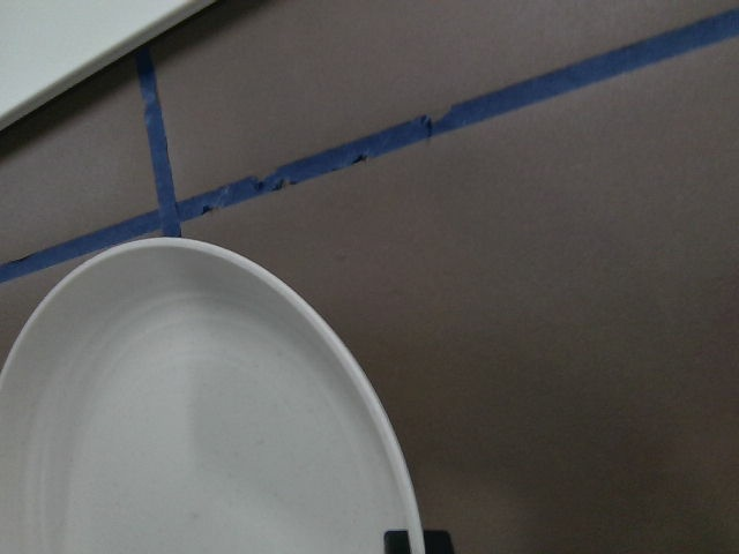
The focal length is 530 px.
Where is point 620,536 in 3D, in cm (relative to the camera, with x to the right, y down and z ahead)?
(8.5, 8.9, 18.1)

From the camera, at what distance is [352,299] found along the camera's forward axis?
8.58 inches

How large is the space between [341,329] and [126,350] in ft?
0.292

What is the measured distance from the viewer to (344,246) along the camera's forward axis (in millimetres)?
222

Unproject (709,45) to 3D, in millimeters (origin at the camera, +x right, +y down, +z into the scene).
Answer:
(116, -79, 182)

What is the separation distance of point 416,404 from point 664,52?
155 millimetres

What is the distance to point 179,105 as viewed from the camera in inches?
10.04

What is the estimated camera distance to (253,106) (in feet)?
0.792

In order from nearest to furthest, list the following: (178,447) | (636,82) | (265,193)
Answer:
1. (636,82)
2. (178,447)
3. (265,193)

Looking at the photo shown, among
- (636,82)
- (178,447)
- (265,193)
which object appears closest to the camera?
(636,82)

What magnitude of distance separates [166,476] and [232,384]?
0.049 meters

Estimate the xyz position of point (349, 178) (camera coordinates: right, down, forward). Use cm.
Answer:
(-0.9, -4.1, 22.4)

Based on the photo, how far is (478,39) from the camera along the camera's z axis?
0.209 metres

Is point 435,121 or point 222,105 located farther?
point 222,105

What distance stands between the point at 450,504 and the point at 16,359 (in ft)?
0.608

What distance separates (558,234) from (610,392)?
5.8cm

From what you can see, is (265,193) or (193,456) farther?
(265,193)

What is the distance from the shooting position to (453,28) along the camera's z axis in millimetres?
213

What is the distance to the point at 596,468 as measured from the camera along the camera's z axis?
0.608 ft

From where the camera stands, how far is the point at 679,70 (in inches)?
7.26

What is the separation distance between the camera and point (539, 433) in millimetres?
192

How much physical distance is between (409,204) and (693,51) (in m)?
0.112
